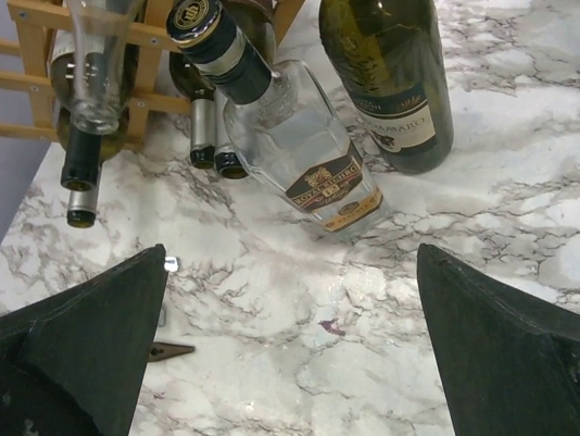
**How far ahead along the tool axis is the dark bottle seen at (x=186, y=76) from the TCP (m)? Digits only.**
0.314

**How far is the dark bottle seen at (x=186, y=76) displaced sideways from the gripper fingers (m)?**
left by 0.121

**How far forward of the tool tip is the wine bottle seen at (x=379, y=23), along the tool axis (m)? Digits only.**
0.155

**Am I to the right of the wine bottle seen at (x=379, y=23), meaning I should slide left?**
no

